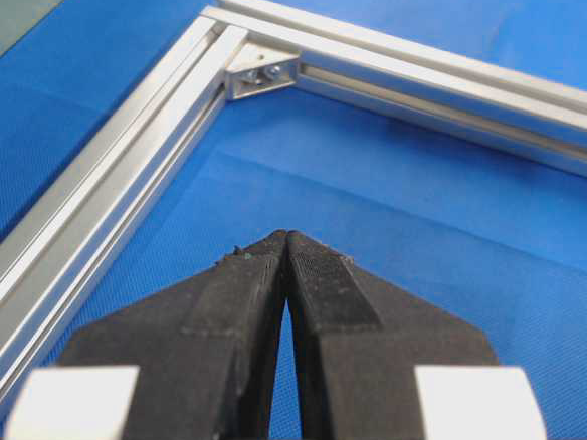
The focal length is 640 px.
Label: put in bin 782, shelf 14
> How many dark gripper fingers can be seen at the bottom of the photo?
Two
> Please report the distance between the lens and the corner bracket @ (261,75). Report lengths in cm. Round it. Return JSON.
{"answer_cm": 29}
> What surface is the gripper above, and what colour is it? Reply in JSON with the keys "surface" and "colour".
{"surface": "textured mat or cloth", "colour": "blue"}
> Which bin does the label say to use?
Bin 782
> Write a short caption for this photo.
Dark gripper over an empty blue surface
